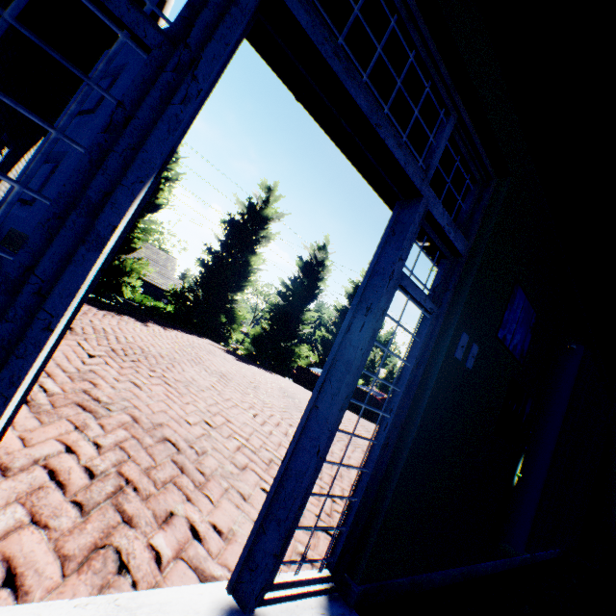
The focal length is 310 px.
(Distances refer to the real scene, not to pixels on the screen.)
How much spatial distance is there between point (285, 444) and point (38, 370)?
12.7 ft

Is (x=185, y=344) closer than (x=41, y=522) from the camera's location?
No

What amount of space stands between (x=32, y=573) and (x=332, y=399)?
141 cm

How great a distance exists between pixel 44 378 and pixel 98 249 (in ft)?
9.65

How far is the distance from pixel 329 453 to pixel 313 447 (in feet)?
12.4

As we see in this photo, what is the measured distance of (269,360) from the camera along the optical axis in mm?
20859

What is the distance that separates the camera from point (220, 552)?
5.95 ft

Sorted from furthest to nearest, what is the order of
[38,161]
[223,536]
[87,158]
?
[223,536], [38,161], [87,158]

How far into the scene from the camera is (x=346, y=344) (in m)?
1.62

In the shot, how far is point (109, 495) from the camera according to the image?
1854 millimetres

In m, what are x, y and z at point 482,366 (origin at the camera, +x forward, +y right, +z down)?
(2.32, 1.32, 0.44)

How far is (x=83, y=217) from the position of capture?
846 millimetres

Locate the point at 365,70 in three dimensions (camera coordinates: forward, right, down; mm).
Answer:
(2570, 478, -1980)

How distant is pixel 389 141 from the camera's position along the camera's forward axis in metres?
1.50

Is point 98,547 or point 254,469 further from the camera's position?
point 254,469

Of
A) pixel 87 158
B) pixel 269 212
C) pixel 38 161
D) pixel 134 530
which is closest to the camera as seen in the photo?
pixel 87 158

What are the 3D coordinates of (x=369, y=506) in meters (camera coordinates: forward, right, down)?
(1.85, 0.37, 1.19)

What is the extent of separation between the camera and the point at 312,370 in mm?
16359

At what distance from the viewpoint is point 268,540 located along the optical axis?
1432 millimetres

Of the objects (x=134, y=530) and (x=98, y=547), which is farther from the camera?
(x=134, y=530)

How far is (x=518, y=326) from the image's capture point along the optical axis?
8.68 feet

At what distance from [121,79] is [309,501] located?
3.42 metres

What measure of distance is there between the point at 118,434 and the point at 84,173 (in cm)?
243
